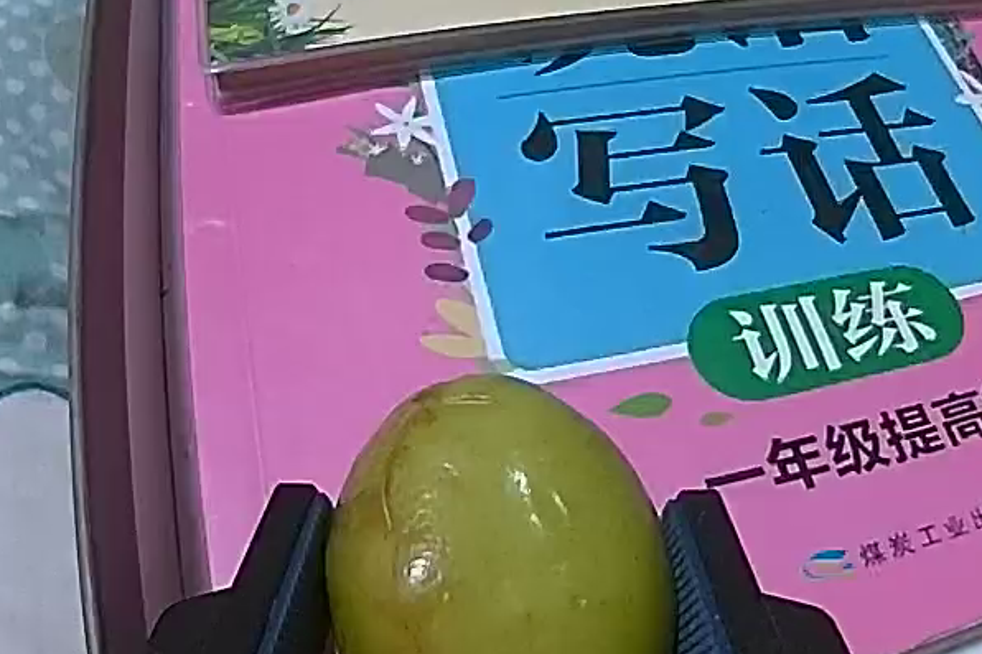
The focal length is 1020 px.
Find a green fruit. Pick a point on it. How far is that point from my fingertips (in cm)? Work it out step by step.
Where the fingertips would meet: at (505, 521), depth ~ 13.1 cm
Green fruit: at (495, 557), depth ~ 9.5 cm
Forward = object depth - fingertip depth = 9.5 - 13.1 = -3.6 cm
Right of the fingertips ~ -0.1 cm
Down from the fingertips ~ -0.6 cm
Straight-line distance = sqrt(forward**2 + right**2 + down**2) = sqrt((-3.6)**2 + (-0.1)**2 + (-0.6)**2) = 3.7 cm
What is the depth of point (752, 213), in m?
0.179
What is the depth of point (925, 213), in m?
0.182
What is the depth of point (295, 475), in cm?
14.4
